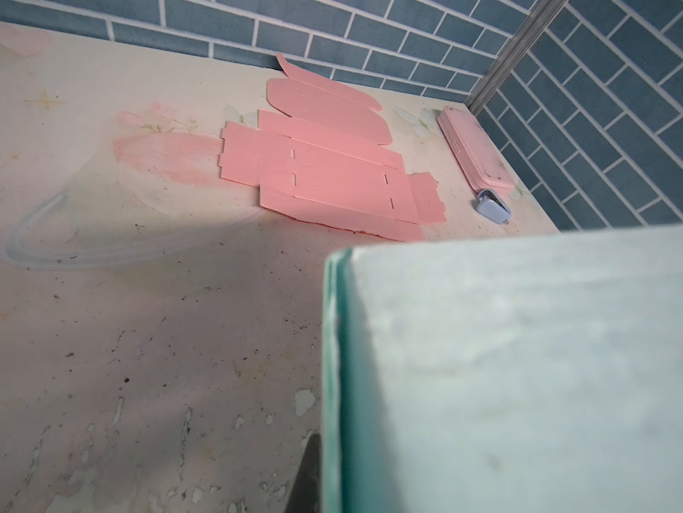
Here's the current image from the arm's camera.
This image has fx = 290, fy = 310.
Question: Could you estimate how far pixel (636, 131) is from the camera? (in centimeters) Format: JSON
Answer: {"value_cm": 57.3}

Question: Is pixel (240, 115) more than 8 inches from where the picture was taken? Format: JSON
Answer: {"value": true}

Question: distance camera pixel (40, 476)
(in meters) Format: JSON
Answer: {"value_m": 0.157}

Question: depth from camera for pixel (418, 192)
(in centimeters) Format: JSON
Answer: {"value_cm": 46.7}

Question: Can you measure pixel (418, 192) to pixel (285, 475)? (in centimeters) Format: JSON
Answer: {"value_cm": 39.4}

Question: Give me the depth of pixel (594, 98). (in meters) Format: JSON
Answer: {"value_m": 0.619}

